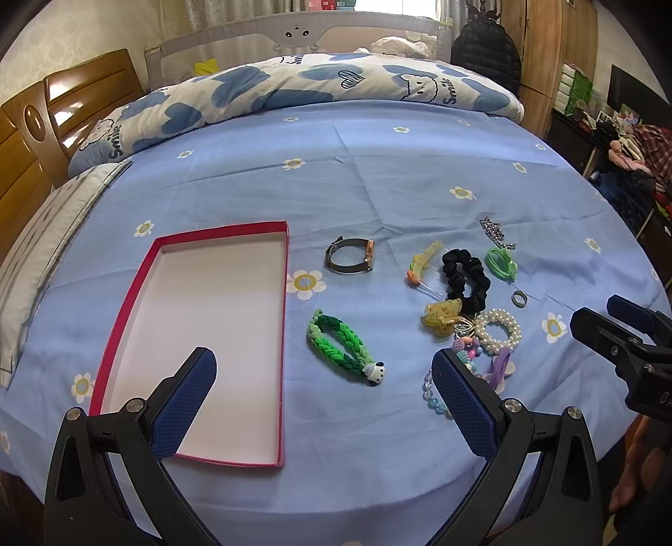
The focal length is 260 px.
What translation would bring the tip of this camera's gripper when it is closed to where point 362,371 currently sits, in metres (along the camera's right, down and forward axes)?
(0.035, 0.050, 0.088)

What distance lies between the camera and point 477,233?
34.8 cm

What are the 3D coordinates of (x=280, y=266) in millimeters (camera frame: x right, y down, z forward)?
(-54, -12, 319)

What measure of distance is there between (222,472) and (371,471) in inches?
4.91

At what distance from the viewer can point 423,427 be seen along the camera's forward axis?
0.607ft

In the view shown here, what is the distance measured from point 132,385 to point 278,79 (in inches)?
36.48

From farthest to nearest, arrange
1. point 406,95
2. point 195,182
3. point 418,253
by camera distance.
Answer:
point 406,95 → point 195,182 → point 418,253

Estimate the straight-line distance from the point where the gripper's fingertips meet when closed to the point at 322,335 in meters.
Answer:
0.11

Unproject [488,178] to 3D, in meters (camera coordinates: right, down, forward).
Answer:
(0.359, -0.214, 0.453)

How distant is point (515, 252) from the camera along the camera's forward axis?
307 mm

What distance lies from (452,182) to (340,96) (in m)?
0.55

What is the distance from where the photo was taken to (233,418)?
0.20m

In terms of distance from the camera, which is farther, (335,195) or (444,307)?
(335,195)

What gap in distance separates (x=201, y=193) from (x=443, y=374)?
1.629ft

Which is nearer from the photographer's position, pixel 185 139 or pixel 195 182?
pixel 195 182

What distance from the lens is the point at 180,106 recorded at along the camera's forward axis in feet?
2.11

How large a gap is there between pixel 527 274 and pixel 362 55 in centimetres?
108.8

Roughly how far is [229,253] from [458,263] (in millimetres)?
307

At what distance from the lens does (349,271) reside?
0.31 m

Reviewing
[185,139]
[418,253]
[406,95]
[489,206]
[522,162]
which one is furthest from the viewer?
[406,95]

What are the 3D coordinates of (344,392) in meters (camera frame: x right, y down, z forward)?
(0.018, 0.104, 0.215)

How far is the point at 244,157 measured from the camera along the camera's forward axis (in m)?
0.53

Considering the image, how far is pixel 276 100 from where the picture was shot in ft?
2.35

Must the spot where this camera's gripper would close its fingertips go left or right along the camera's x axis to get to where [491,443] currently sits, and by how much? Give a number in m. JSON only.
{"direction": "right", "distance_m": 0.050}

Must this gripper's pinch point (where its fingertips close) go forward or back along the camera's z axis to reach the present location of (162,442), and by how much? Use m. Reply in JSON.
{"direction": "back", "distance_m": 0.074}

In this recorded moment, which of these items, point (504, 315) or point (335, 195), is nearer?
point (504, 315)

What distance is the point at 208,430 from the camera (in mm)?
188
